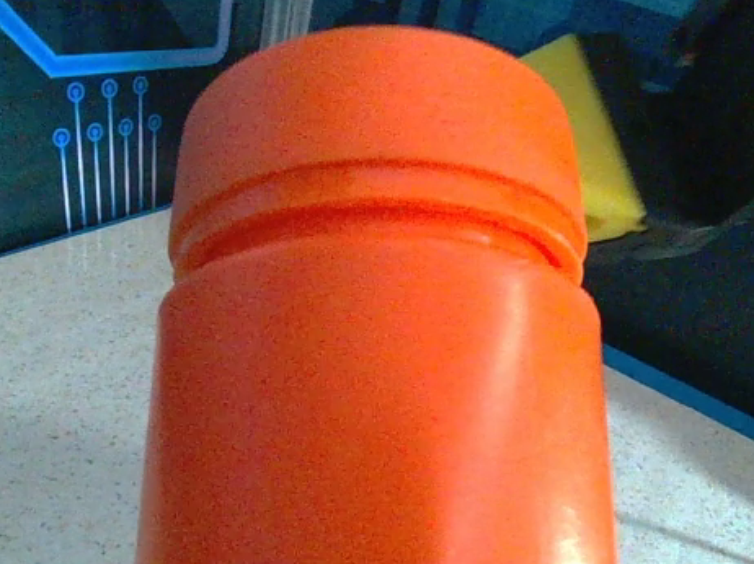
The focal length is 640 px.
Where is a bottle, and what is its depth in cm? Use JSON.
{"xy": [376, 427], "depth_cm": 6.0}
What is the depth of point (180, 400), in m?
0.068
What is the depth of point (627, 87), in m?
0.173
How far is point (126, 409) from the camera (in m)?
0.449
